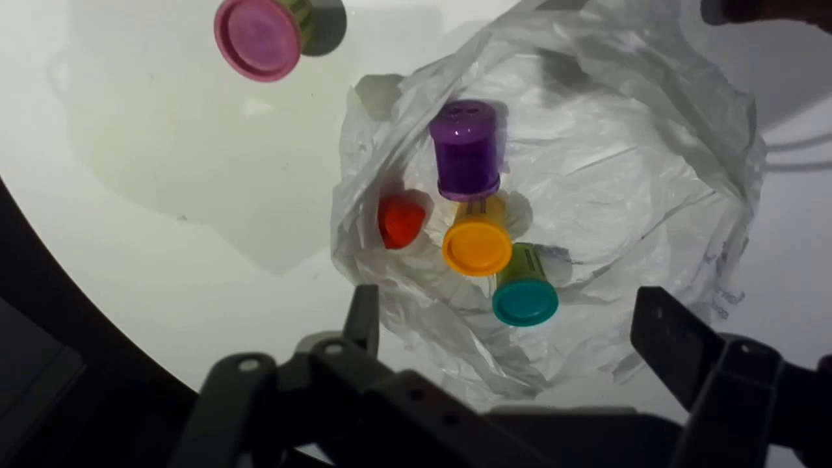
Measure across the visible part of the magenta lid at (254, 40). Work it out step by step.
Real span ≈ 5.0 cm
Opposite edges: (216, 40), (301, 40)
Span in pixels = 301 − 216 = 85 px
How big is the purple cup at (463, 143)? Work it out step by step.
Real span ≈ 6.7 cm
Opposite edges: (461, 101), (467, 200)
Span in pixels = √((467 − 461)² + (200 − 101)²) = 99 px
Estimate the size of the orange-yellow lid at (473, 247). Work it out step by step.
Real span ≈ 5.0 cm
Opposite edges: (442, 247), (511, 247)
Span in pixels = 511 − 442 = 69 px
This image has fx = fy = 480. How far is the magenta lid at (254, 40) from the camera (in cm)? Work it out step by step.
Distance from the camera = focal length × real span / span in pixels = 480 × 5.0 / 85 = 28.2 cm
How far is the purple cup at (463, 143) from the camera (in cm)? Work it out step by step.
Distance from the camera = focal length × real span / span in pixels = 480 × 6.7 / 99 = 32.5 cm
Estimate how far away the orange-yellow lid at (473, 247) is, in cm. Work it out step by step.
Distance from the camera = focal length × real span / span in pixels = 480 × 5.0 / 69 = 34.8 cm
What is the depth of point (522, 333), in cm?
42.3
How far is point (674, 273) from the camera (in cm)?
36.1
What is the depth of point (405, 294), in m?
0.374
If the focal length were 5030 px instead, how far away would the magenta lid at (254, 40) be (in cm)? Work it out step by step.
Distance from the camera = focal length × real span / span in pixels = 5030 × 5.0 / 85 = 295.9 cm
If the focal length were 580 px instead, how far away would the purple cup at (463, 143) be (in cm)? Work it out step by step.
Distance from the camera = focal length × real span / span in pixels = 580 × 6.7 / 99 = 39.3 cm
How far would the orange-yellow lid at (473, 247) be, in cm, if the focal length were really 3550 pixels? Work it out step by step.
Distance from the camera = focal length × real span / span in pixels = 3550 × 5.0 / 69 = 257.2 cm
